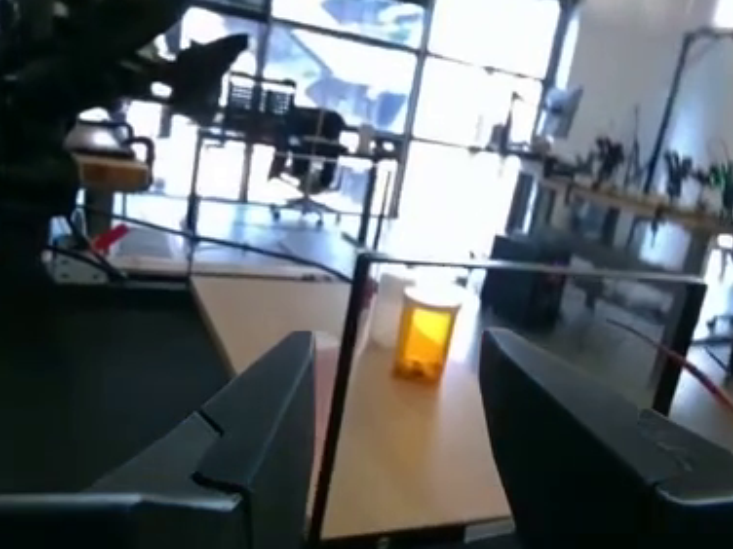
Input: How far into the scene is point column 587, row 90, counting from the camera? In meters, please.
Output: 4.733 meters.
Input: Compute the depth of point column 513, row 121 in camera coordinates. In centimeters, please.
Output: 478.3 centimeters.
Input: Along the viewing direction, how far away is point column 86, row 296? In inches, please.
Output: 25.4 inches.
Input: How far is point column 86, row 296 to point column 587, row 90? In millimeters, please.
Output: 4740 millimeters.
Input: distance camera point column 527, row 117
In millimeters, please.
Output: 4810 millimeters.
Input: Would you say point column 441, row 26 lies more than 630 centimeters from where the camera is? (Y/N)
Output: N.
